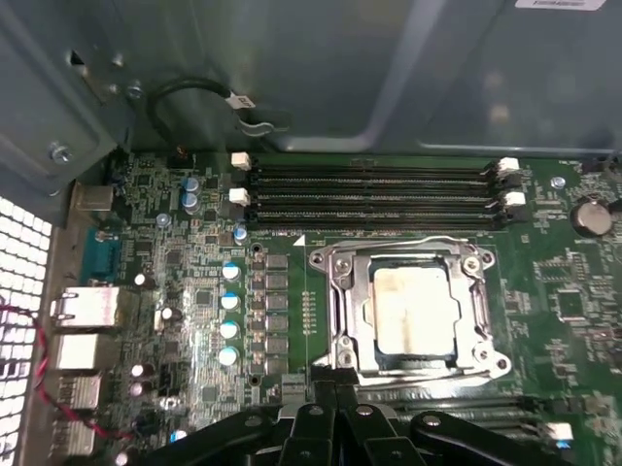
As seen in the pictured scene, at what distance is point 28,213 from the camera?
5.86 inches

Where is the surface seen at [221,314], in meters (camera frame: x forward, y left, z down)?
(0.196, 0.046, 0.039)

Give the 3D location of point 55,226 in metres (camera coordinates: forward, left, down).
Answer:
(0.166, 0.111, -0.005)

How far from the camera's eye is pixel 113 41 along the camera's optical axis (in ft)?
0.465

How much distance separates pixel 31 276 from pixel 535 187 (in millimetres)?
262

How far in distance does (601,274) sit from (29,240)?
0.938 ft

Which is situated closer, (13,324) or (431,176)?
(13,324)

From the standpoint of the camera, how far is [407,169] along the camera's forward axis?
0.727ft

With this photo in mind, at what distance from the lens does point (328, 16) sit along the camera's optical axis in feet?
0.452

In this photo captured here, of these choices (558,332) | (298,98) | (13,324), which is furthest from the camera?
(558,332)

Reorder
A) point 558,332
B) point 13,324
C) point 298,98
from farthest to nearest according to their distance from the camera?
point 558,332
point 298,98
point 13,324

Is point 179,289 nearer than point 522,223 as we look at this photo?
Yes

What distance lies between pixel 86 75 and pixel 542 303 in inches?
9.44

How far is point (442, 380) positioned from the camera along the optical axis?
0.631 feet

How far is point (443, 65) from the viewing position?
0.525 ft

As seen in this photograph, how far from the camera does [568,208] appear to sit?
0.227 metres

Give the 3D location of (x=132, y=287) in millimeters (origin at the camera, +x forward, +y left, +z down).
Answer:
(195, 91, 26)

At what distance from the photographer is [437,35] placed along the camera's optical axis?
14.5cm

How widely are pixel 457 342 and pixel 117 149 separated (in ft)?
0.698

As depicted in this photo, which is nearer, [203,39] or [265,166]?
[203,39]

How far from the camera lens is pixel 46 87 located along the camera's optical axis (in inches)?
4.78

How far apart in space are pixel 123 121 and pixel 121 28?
4.2 centimetres

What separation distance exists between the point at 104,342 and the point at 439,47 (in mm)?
188
